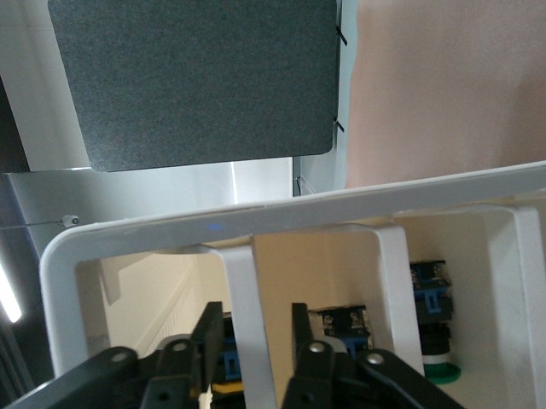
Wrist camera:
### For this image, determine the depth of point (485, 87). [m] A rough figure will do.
0.28 m

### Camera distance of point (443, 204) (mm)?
139 mm

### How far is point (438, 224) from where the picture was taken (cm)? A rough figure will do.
22 cm

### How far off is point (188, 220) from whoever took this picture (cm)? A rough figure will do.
12 cm

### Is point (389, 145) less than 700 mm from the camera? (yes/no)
Yes

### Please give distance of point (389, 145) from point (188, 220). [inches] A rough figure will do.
16 in

